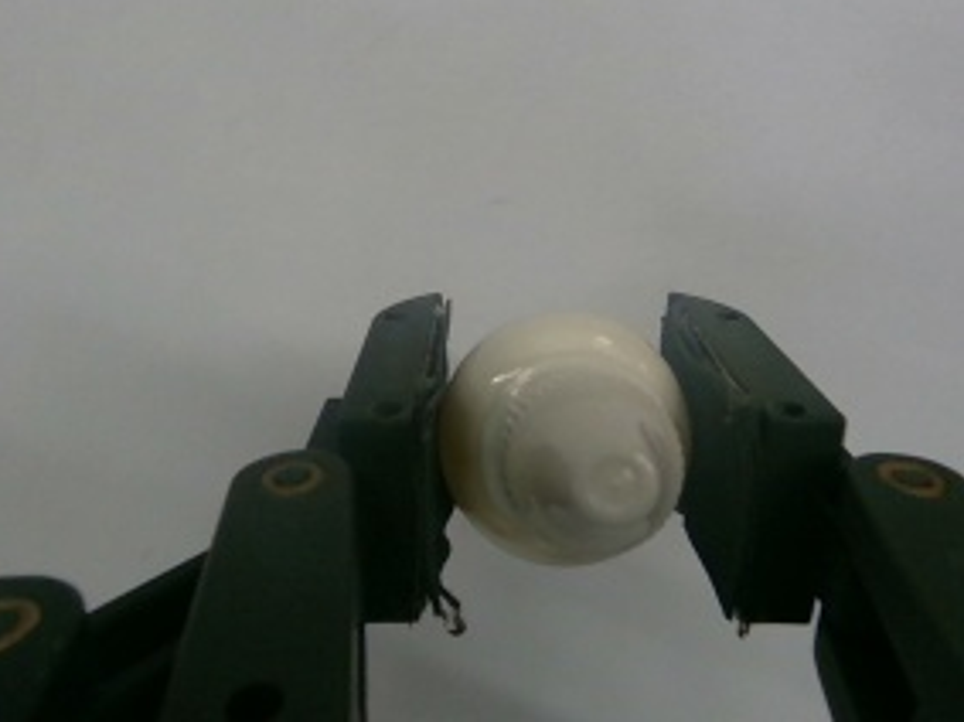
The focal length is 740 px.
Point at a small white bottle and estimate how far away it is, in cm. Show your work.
Location: (560, 417)
Opposite edges: (563, 315), (563, 563)
Span in the image = 563 - 315 = 248 px
Physical span ≈ 2.9 cm
Distance from the camera = focal length · physical span / span in the image = 740 · 2.9 / 248 = 8.7 cm
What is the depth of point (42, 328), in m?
0.182
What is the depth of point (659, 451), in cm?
8.1
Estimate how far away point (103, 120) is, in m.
0.189
